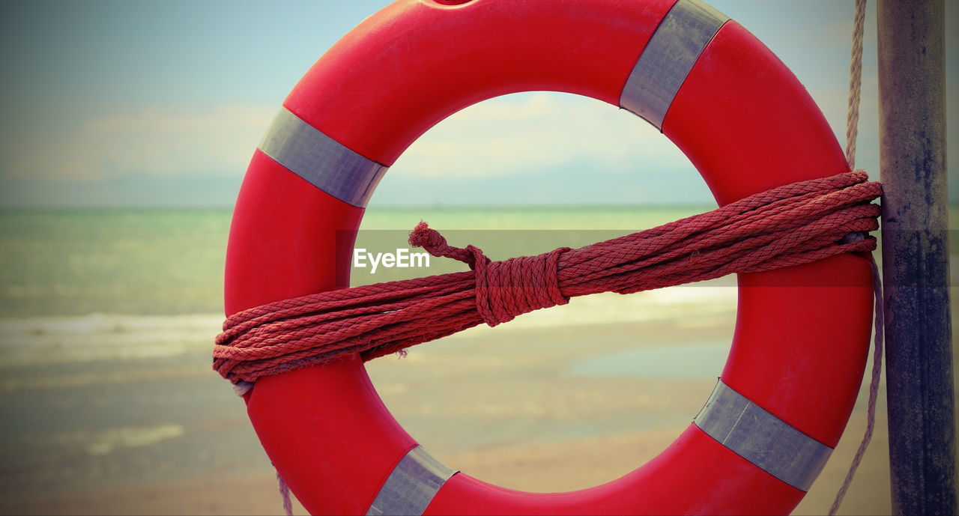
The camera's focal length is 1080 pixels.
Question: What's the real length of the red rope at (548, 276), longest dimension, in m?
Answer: 0.77 metres

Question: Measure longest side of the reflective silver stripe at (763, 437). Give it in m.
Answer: 0.14 metres

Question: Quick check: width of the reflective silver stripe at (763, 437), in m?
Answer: 0.06 metres

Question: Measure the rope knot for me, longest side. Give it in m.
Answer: 0.19 metres

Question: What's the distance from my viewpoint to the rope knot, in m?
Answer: 1.24 metres

